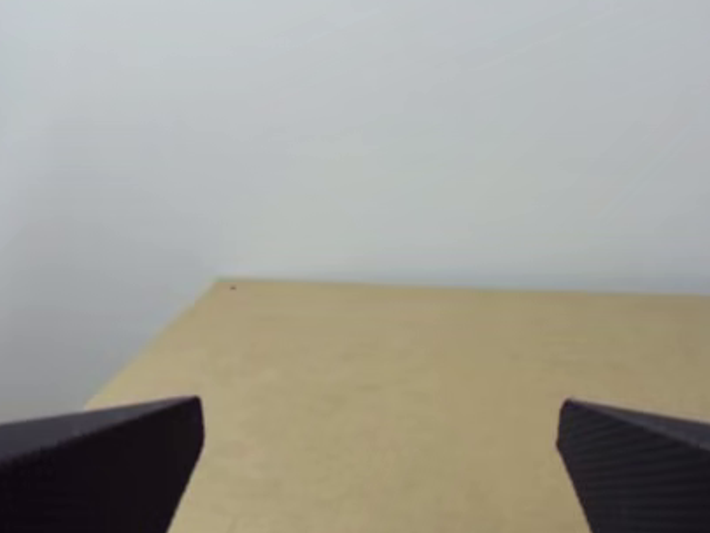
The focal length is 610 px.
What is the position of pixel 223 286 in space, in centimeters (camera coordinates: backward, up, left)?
(-58.9, -2.0, 12.9)

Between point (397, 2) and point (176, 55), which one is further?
point (176, 55)

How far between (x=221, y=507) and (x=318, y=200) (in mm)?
348

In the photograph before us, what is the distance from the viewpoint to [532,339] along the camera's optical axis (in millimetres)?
460

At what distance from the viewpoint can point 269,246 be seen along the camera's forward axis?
0.601 metres

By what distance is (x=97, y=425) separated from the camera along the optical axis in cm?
7.5

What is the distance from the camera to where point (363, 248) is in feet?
1.924

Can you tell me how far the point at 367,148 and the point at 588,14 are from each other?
0.791 ft

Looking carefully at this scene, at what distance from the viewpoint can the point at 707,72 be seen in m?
0.481

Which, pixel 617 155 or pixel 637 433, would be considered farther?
pixel 617 155

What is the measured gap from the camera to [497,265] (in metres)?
0.571

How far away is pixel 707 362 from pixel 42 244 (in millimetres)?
689

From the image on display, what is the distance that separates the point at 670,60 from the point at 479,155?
0.207 meters

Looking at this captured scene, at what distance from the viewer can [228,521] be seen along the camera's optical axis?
276mm

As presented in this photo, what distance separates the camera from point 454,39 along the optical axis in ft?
1.683

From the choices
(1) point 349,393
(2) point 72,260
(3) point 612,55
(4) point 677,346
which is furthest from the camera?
(2) point 72,260

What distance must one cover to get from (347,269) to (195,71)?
24.8cm

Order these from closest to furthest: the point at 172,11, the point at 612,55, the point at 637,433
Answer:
the point at 637,433 → the point at 612,55 → the point at 172,11

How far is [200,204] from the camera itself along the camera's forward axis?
600mm

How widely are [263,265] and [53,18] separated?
1.195 feet

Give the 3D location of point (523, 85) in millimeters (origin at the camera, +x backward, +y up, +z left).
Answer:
(-516, 164, -151)

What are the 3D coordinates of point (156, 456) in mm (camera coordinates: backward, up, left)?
(-89, -30, 31)

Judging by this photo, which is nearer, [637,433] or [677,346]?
[637,433]
